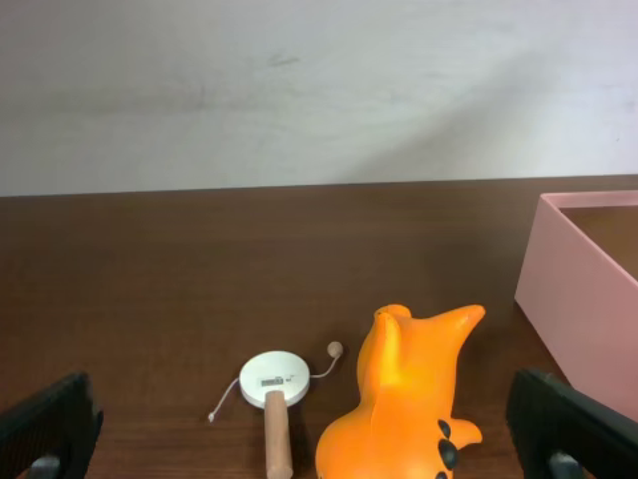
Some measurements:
In gripper terms, how much left/right and up/down until the tool tip points at the orange toy, in metres?
Right by 0.045 m, down by 0.104 m.
How far is the orange toy beyond where the jaws currently end, along the gripper axis, in metres?
0.073 m.
What is the separation between the fingertips and the wooden handle, in metres?
0.183 m.
